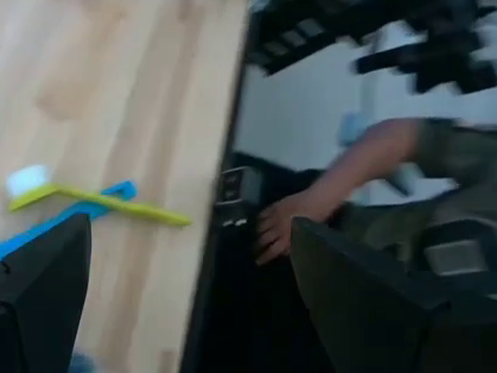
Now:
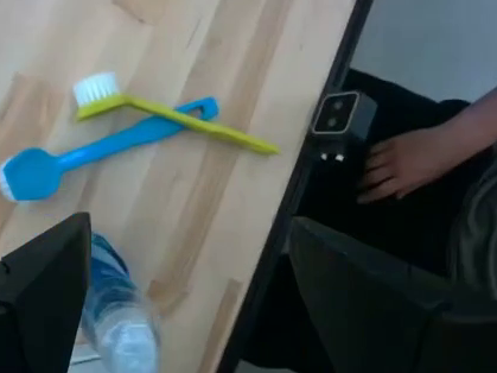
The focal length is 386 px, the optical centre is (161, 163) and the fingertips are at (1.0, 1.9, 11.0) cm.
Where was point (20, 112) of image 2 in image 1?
out of view
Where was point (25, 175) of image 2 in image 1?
out of view
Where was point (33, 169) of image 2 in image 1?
out of view
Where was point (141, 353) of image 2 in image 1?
out of view
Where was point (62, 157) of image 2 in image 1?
out of view
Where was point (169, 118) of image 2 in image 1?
[95, 201]
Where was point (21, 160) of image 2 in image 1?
out of view
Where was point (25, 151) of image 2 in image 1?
out of view
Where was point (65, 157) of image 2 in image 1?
out of view
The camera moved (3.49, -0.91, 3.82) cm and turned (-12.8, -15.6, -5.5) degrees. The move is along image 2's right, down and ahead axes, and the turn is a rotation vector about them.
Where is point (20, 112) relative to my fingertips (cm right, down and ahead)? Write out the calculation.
Same point in image 1: out of view, so can't triangulate
Depth by eye ≈ 33.3 cm
Right of the camera = (x − centre x) × depth ÷ focal length = (20 − 161) × 33.3 ÷ 386 = -12.2 cm
Down from the camera = (y − centre y) × depth ÷ focal length = (112 − 163) × 33.3 ÷ 386 = -4.4 cm
Offset = (right, down, depth) − fingertips = (-12.2, -4.4, 33.3) − (1.0, 1.9, 11.0) = (-13.2, -6.3, 22.3) cm
Between the fingers? no
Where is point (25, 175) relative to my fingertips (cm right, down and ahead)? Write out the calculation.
Same point in image 1: out of view, so can't triangulate
Depth by eye ≈ 31.0 cm
Right of the camera = (x − centre x) × depth ÷ focal length = (25 − 161) × 31.0 ÷ 386 = -10.9 cm
Down from the camera = (y − centre y) × depth ÷ focal length = (175 − 163) × 31.0 ÷ 386 = 1.0 cm
Offset = (right, down, depth) − fingertips = (-10.9, 1.0, 31.0) − (1.0, 1.9, 11.0) = (-11.9, -0.9, 20.0) cm
Between the fingers? no
